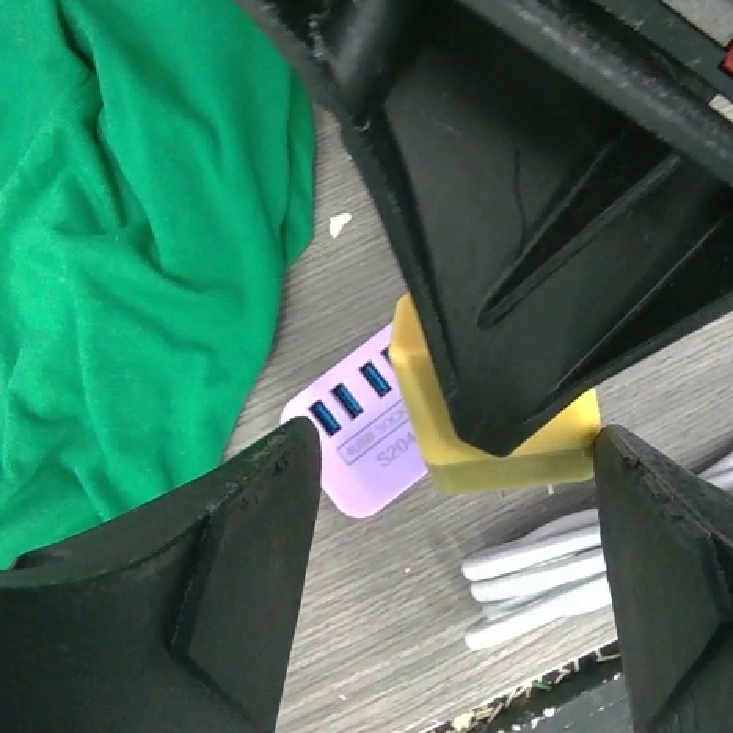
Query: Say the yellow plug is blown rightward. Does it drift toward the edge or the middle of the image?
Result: the edge
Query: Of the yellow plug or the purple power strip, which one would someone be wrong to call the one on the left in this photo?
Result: the yellow plug
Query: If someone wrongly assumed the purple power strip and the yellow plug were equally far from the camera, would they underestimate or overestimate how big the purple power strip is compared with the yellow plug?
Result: underestimate
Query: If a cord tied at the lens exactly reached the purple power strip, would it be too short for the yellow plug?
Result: no
